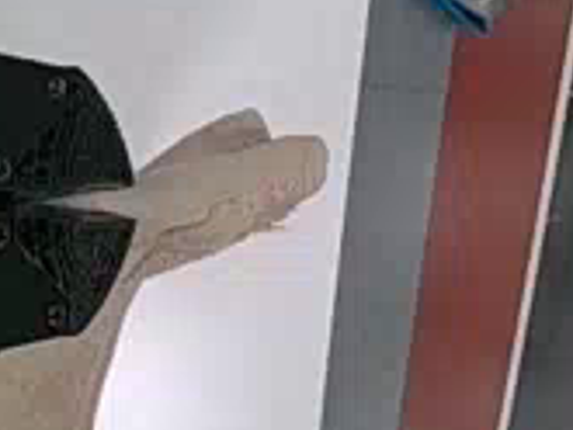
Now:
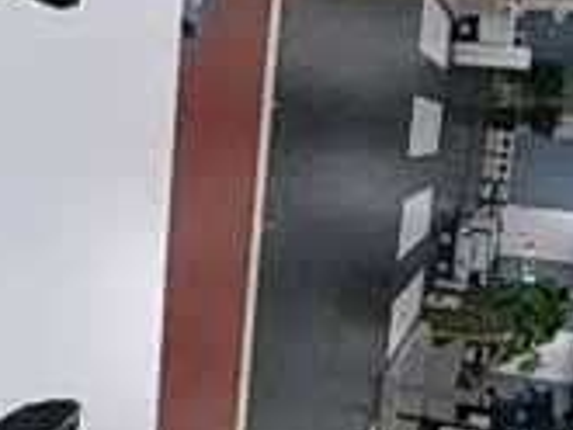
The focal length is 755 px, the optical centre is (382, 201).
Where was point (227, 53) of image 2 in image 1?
[524, 42]
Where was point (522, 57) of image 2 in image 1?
out of view
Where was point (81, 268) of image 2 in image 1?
[219, 374]
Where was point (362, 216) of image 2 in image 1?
out of view
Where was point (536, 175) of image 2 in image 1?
out of view
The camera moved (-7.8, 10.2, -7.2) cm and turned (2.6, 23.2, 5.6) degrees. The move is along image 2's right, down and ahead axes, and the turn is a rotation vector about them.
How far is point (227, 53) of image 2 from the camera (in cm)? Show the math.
Same point in image 1: (524, 42)
Lens distortion: small
Without the rotation = (524, 42) rotated by (-2.6, -23.2, -5.6) degrees = (200, 78)
Disparity in x = 200 - 227 = -27 px
Pixels from centre = 200 - 382 = -182 px
Depth = (focal length × move right - pixels from centre × move ahead) / disparity = (755 × (-7.8) - (-182) × (-7.2)) / (-27) = (-5889 - 1310.4) / (-27) = -7199.4 / (-27) = 266.6 cm
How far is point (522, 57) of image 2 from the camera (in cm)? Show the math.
Same point in image 1: out of view, so can't triangulate
Depth by eye ≈ 903.9 cm
